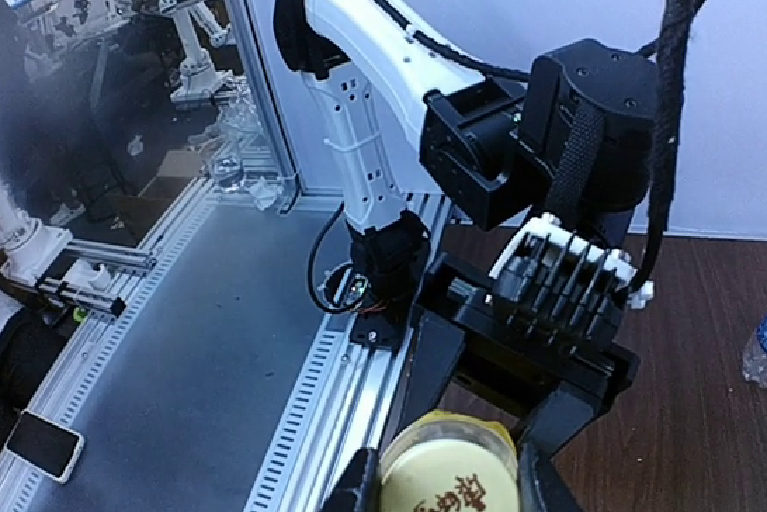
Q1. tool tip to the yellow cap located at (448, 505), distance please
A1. 1.3 centimeters

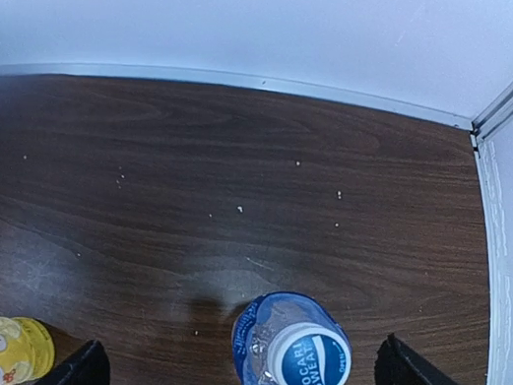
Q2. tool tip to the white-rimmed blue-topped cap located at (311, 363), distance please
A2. 3.2 centimeters

